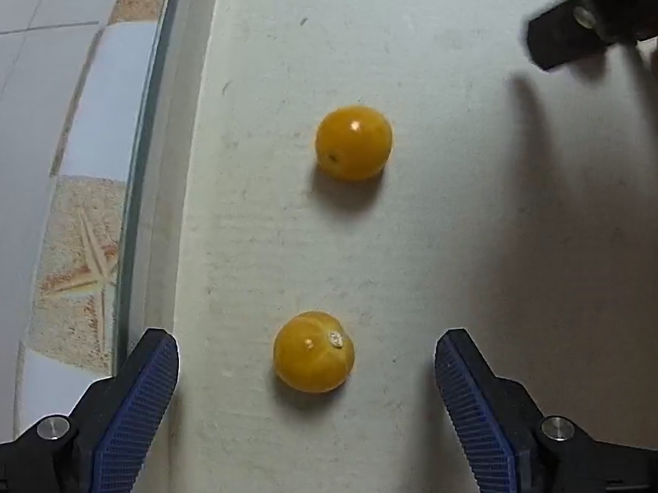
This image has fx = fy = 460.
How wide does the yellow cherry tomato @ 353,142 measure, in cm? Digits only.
2.2
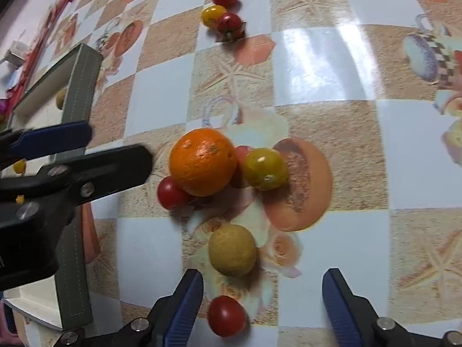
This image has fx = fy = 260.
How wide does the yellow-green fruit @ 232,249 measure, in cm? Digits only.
2.5
